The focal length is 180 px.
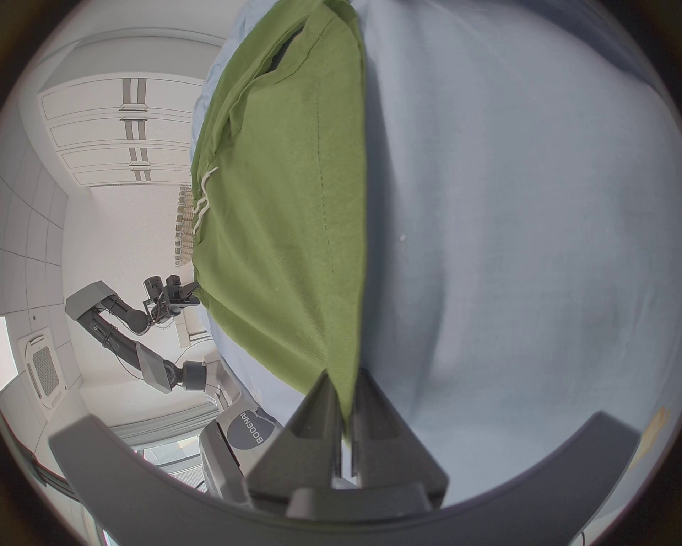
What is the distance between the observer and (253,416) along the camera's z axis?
21.7 cm

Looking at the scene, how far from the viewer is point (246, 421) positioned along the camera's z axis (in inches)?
8.26

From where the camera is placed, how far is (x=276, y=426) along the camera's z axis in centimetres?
19.9
